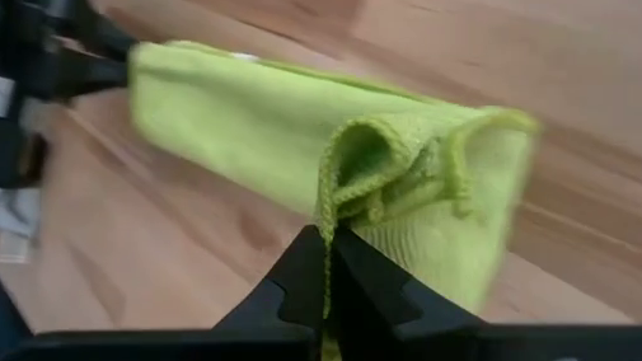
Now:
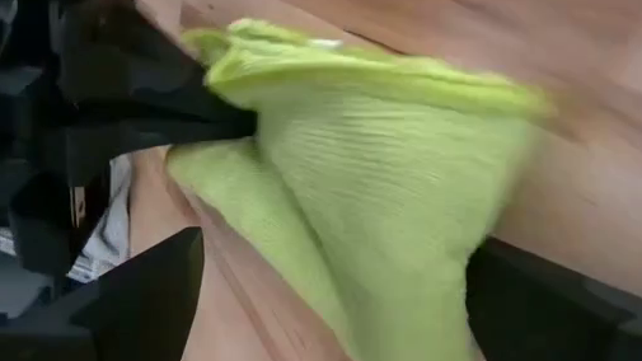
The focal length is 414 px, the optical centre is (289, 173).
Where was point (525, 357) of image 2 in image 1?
on the gripper
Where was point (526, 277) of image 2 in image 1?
on the gripper
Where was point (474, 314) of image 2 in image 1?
on the gripper
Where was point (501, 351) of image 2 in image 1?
on the gripper
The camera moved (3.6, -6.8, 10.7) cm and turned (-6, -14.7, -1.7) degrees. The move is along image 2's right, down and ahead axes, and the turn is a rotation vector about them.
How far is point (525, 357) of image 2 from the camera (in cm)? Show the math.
Match in image 1: it moves with the camera, so can't triangulate
Depth ≈ 7.5 cm
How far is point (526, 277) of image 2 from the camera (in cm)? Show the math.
Match in image 1: it moves with the camera, so can't triangulate
Depth ≈ 7.5 cm
